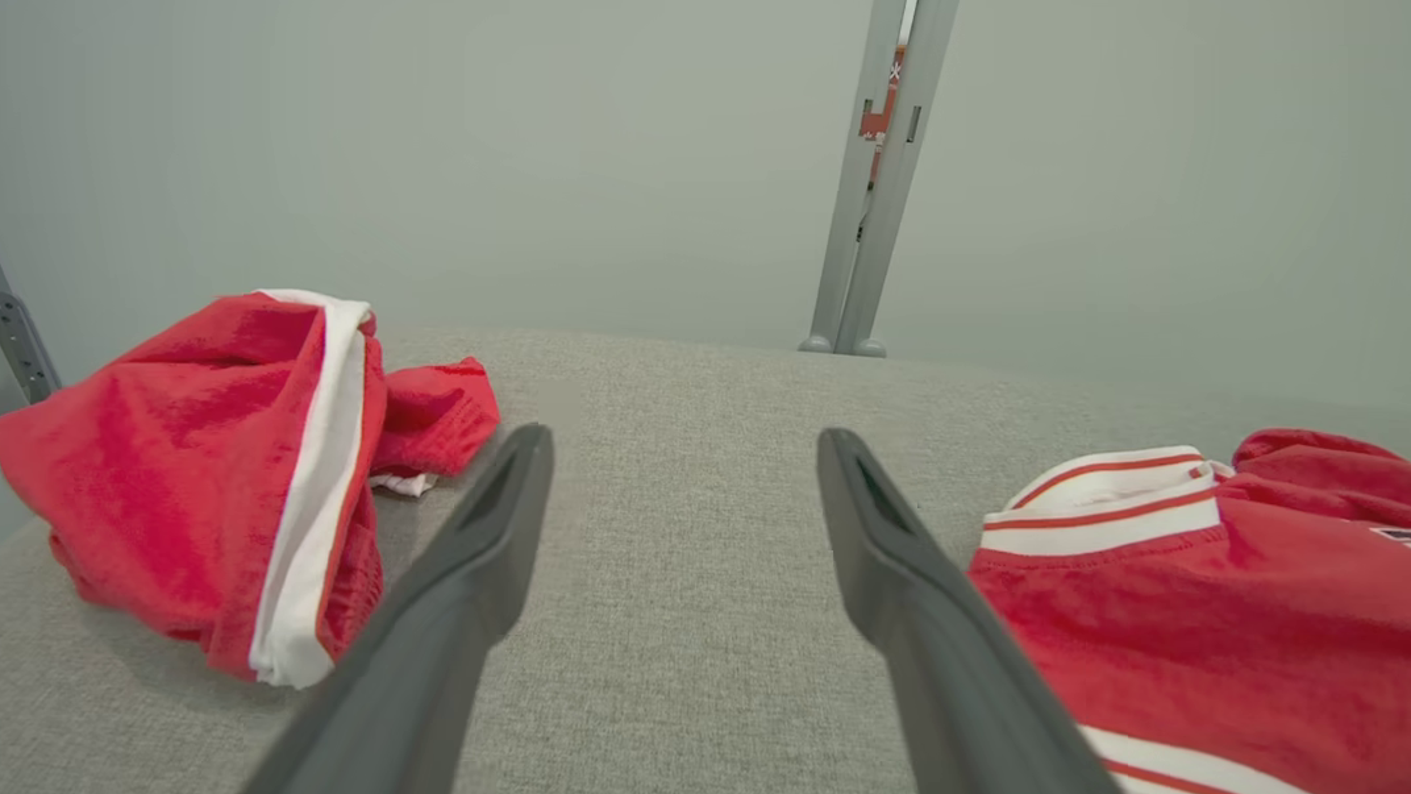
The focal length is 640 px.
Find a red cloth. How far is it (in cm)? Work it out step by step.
Location: (191, 474)
Edges: (117, 608), (329, 297)
Span in pixels = sqrt((329 - 117)^2 + (608 - 297)^2) = 376 px
Actual span: about 11.5 cm
Depth = focal length * actual span / span in pixels = 640 * 11.5 / 376 = 19.6 cm
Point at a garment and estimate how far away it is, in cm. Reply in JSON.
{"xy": [1244, 619], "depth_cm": 19.3}
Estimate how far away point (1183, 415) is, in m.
0.40
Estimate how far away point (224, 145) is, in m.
0.66
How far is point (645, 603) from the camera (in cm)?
24.1
